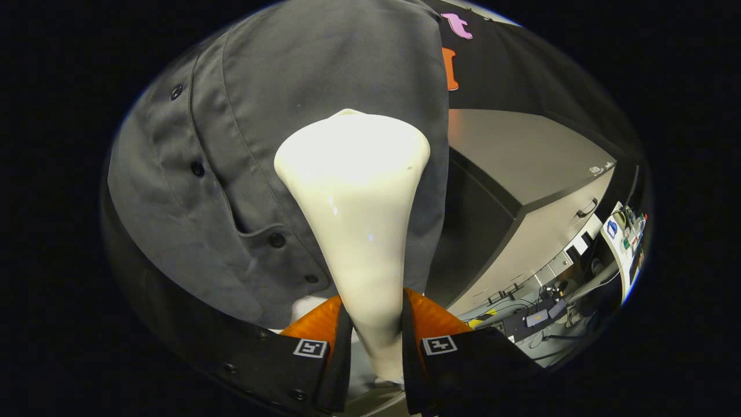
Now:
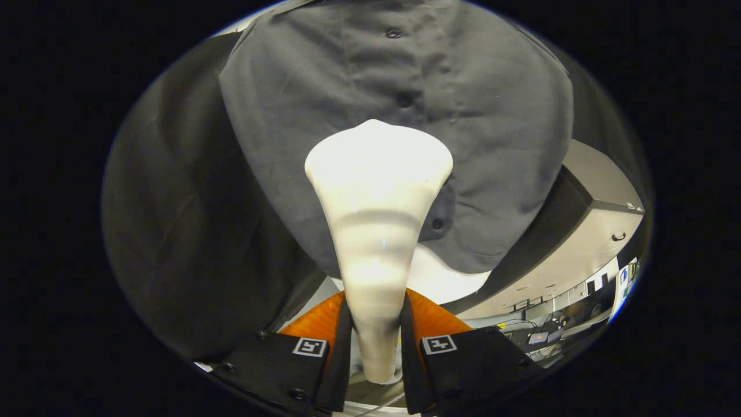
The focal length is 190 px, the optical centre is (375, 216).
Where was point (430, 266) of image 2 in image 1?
hidden
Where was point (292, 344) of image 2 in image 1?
on the gripper
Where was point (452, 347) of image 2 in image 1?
on the gripper
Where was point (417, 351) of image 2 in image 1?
on the gripper
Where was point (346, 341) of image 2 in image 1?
on the gripper
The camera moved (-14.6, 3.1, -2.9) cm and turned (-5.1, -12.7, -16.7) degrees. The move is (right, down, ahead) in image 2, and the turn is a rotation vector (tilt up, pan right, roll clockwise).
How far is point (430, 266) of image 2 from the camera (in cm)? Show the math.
Same point in image 1: hidden, so can't triangulate
Depth by eye: about 33.2 cm
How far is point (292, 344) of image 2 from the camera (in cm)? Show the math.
Same point in image 1: it moves with the camera, so can't triangulate
Depth by eye: about 6.1 cm
